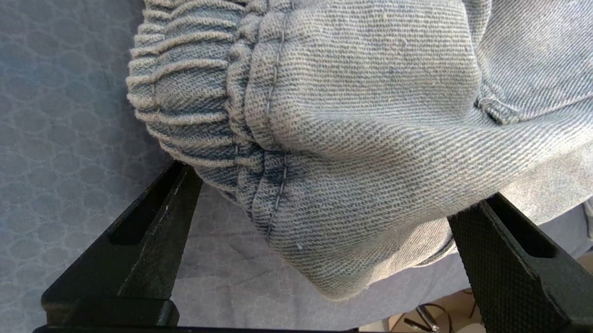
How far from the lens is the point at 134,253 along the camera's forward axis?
0.229ft

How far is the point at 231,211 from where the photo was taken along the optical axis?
127mm

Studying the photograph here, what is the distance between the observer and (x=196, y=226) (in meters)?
0.122

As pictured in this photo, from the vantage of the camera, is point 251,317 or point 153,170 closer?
point 153,170

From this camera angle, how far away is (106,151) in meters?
0.100

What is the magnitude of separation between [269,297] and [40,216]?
0.334 ft

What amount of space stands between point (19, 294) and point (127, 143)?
0.061 metres

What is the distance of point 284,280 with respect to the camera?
0.154 metres

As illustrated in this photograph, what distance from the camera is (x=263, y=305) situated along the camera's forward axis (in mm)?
153

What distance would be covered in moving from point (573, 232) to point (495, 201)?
0.327 metres

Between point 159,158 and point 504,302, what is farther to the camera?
point 159,158

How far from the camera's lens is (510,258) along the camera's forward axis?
0.244 feet

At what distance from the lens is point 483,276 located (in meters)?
0.086

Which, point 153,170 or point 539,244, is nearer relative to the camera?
point 539,244

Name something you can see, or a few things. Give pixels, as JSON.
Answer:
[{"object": "garment", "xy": [352, 115]}]

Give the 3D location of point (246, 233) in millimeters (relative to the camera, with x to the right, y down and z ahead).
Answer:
(-22, 28, 134)

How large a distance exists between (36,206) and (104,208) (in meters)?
0.018

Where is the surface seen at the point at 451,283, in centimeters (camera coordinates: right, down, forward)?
(13.7, 10.0, 26.5)
